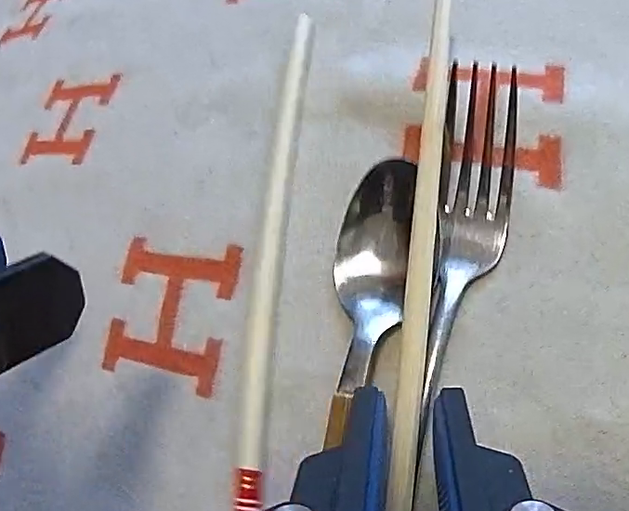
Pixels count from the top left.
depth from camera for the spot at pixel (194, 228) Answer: 17.8 centimetres
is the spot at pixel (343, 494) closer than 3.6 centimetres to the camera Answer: no
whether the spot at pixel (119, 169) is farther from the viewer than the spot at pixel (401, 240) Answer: yes
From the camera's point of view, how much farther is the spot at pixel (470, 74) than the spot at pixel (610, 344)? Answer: 4.2 centimetres
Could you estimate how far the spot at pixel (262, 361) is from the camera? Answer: 15.3 centimetres
